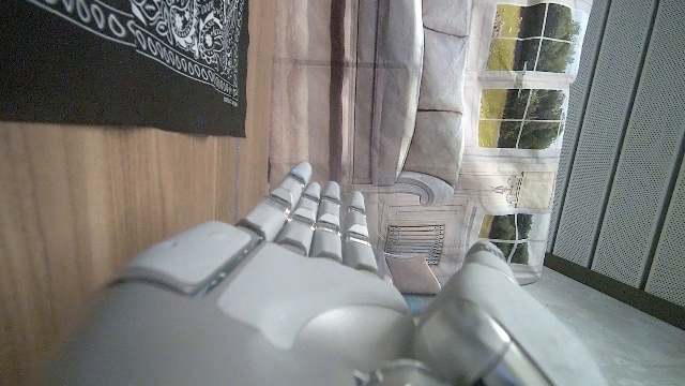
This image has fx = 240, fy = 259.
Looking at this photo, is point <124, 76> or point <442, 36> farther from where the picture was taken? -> Point <442, 36>
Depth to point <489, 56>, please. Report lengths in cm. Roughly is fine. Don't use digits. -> Sixty-six centimetres
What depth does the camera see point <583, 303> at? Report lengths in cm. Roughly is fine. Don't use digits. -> One hundred two centimetres
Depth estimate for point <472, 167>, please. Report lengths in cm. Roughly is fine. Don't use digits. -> Seventy centimetres
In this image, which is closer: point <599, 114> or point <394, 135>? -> Point <394, 135>
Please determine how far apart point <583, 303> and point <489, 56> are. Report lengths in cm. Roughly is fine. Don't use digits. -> One hundred five centimetres
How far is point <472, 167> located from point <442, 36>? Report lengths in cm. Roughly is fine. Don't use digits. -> Thirty-four centimetres
